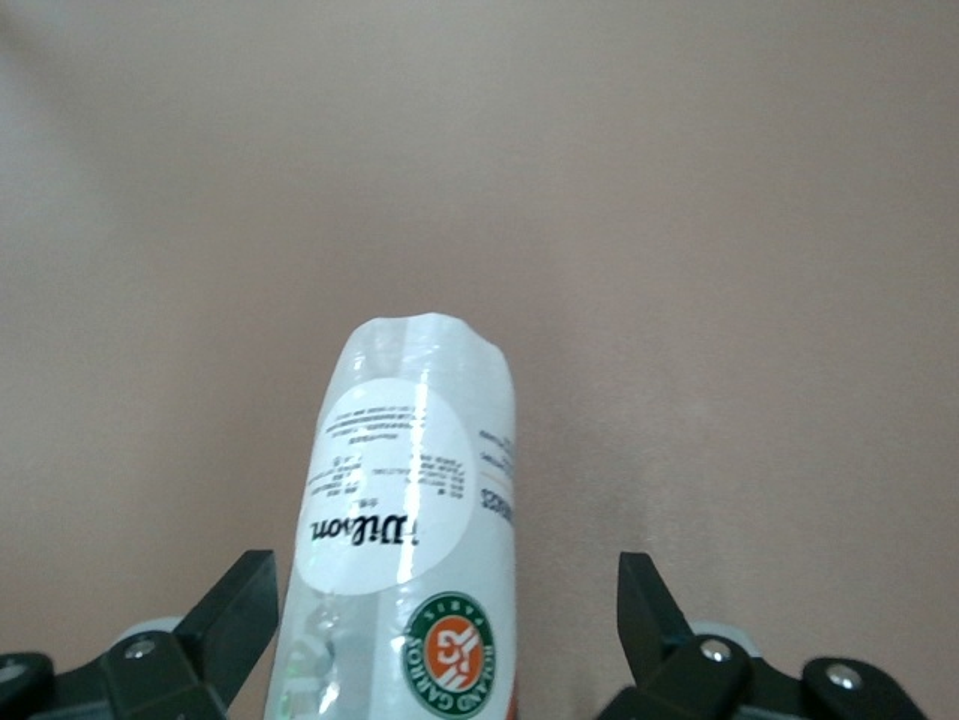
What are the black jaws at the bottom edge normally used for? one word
Gripping
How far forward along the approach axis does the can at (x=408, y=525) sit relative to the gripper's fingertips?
11 mm.
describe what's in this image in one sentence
A clear plastic tube with Wilson and Roland Garros labels, upside down in view, sits between two black gripper fingers against a plain beige-brown surface.
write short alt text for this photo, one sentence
Wrist-camera view of a translucent Wilson-branded tube between black gripper jaws on a tan background.
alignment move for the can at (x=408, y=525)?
Left by 13 mm, up by 13 mm.
